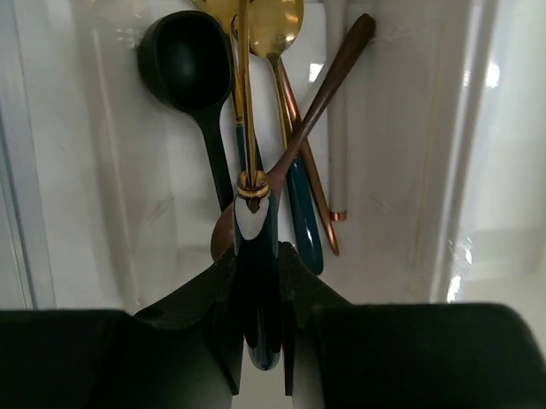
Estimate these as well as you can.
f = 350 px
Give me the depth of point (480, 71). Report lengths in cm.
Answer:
11.6
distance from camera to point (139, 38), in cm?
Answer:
16.6
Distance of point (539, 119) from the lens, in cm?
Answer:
21.9
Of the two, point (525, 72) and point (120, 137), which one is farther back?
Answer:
point (525, 72)
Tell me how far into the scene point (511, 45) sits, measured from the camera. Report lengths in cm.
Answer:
20.4
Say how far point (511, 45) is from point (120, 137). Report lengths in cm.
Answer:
22.3
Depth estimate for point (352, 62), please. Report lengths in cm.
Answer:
19.1
